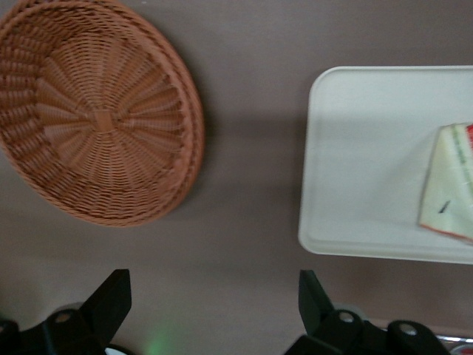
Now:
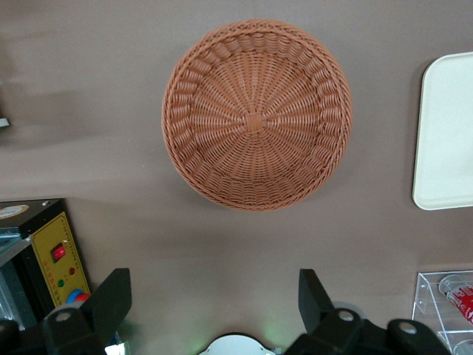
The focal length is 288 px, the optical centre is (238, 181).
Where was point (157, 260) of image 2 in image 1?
[22, 258]
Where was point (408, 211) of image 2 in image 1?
[296, 249]
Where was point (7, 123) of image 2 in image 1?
out of view
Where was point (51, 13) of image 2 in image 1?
out of view
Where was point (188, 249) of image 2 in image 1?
[54, 251]
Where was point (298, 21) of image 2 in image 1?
out of view
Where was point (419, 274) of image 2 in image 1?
hidden
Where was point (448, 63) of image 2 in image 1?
[343, 76]
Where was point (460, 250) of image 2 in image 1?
[357, 302]
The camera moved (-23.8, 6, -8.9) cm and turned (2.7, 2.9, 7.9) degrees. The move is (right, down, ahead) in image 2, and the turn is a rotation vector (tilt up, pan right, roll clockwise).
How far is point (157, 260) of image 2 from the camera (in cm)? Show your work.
Match in image 1: (22, 258)
Lens distortion: small
Without the rotation = (22, 258) rotated by (-2.7, -2.9, -7.9) degrees = (9, 308)
Parallax in x = 9 − 157 = -148 px
Pixels from centre = 9 − 238 = -229 px
Depth = (focal length × move right − pixels from centre × move ahead) ÷ parallax = (288 × (-23.8) − (-229) × (-8.9)) ÷ (-148) = (-6854.4 − 2038.1) ÷ (-148) = -8892.5 ÷ (-148) = 60.1 cm
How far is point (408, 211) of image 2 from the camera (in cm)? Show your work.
Match in image 1: (296, 249)
Lens distortion: small
Without the rotation = (296, 249) rotated by (-2.7, -2.9, -7.9) degrees = (291, 255)
Parallax in x = 291 − 408 = -117 px
Pixels from centre = 291 − 238 = 53 px
Depth = (focal length × move right − pixels from centre × move ahead) ÷ parallax = (288 × (-23.8) − 53 × (-8.9)) ÷ (-117) = (-6854.4 − (-471.7)) ÷ (-117) = -6382.7 ÷ (-117) = 54.6 cm
